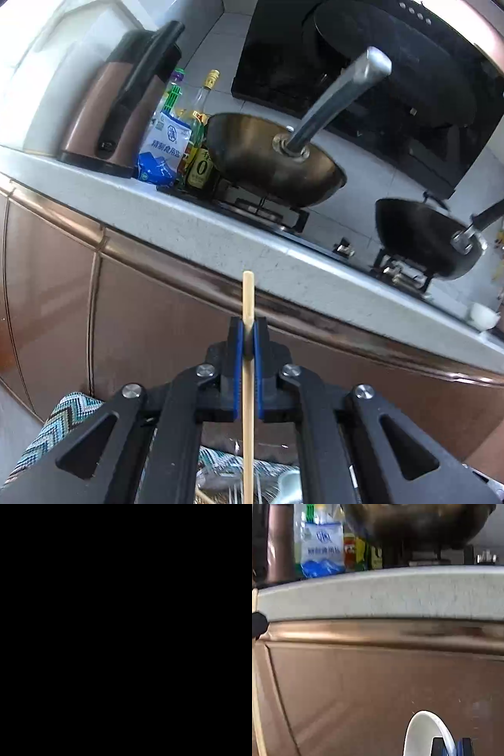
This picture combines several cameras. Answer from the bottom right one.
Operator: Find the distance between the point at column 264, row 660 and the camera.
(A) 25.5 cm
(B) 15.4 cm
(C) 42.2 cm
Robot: (C)
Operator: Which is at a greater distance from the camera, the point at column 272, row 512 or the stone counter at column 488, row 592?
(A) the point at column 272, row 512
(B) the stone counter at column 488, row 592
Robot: (A)
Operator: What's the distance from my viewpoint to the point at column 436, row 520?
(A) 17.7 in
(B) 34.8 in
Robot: (A)
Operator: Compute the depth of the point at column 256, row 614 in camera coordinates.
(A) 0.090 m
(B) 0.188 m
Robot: (B)
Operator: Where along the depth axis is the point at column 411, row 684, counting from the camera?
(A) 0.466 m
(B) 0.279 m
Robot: (B)
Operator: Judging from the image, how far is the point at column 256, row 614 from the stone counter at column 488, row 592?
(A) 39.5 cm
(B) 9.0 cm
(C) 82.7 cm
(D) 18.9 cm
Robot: (D)
